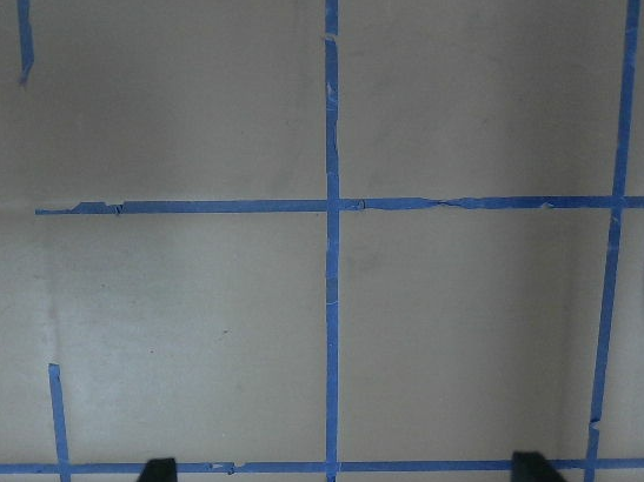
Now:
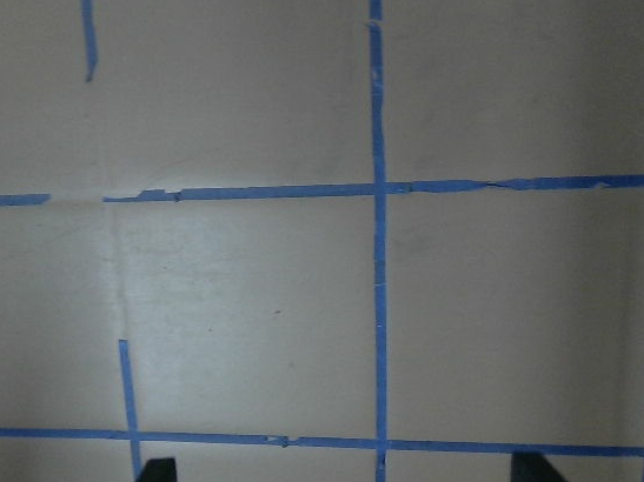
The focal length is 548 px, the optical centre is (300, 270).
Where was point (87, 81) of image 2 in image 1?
[21, 84]
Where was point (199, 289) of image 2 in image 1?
[141, 308]
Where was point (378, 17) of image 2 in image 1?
[334, 31]
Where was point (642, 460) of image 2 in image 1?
[582, 471]
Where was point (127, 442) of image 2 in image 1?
[57, 476]
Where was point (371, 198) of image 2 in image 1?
[324, 214]
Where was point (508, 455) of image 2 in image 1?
[458, 472]
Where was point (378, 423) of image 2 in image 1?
[328, 445]
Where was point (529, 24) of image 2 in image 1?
[479, 47]
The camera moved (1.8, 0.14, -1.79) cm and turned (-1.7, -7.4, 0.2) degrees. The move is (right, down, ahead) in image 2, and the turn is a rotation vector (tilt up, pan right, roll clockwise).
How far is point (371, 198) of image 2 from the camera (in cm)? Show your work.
Same point in image 1: (324, 214)
Lens distortion: small
With the camera's turn undone = (324, 214) rotated by (1.7, 7.4, -0.2) degrees = (396, 196)
Disparity in x = 396 − 371 = 25 px
Pixels from centre = 396 − 300 = 96 px
Depth = (focal length × move right − pixels from centre × move ahead) ÷ disparity = (548 × 1.8 − 96 × (-1.79)) ÷ 25 = (986.4 − (-171.84)) ÷ 25 = 1158.24 ÷ 25 = 46.3 cm
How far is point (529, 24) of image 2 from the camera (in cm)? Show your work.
Same point in image 1: (479, 47)
Lens distortion: small
With the camera's turn undone = (479, 47) rotated by (1.7, 7.4, -0.2) degrees = (563, 14)
Disparity in x = 563 − 529 = 34 px
Pixels from centre = 563 − 300 = 263 px
Depth = (focal length × move right − pixels from centre × move ahead) ÷ disparity = (548 × 1.8 − 263 × (-1.79)) ÷ 34 = (986.4 − (-470.77)) ÷ 34 = 1457.17 ÷ 34 = 42.9 cm
